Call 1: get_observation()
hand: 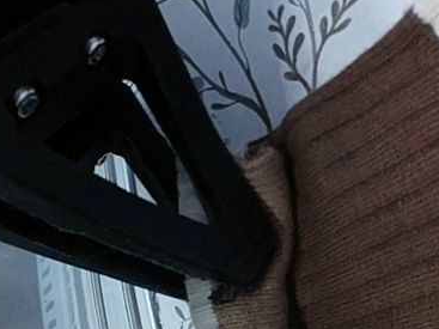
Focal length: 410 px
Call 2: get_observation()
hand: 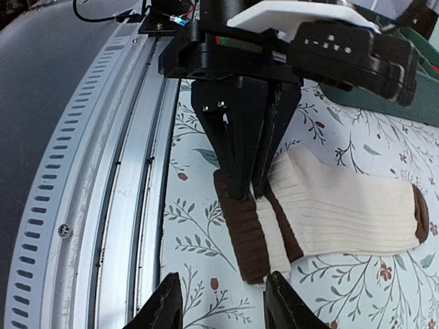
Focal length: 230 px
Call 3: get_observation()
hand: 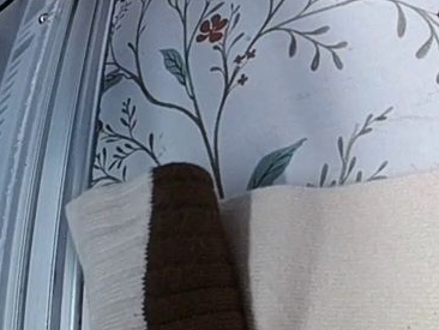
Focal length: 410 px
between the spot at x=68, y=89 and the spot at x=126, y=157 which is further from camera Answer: The spot at x=68, y=89
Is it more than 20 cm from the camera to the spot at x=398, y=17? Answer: No
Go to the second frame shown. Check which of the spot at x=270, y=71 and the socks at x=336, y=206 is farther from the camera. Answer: The socks at x=336, y=206
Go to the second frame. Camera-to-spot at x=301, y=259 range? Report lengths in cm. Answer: 15.7 cm
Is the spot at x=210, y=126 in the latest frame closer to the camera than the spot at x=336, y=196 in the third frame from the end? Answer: No
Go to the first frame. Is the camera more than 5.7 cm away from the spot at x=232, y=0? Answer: Yes
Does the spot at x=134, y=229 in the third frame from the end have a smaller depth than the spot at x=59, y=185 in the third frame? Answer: Yes
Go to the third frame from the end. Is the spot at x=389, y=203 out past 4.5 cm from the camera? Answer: Yes
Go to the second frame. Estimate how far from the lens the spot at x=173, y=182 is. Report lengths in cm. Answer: 18.5 cm
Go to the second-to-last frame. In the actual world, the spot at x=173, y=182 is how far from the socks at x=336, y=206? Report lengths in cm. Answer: 13.7 cm
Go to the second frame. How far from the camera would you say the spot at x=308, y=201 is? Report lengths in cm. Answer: 16.9 cm
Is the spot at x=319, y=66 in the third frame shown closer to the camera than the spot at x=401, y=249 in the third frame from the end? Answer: No
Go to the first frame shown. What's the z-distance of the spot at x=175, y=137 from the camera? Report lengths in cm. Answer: 9.3 cm
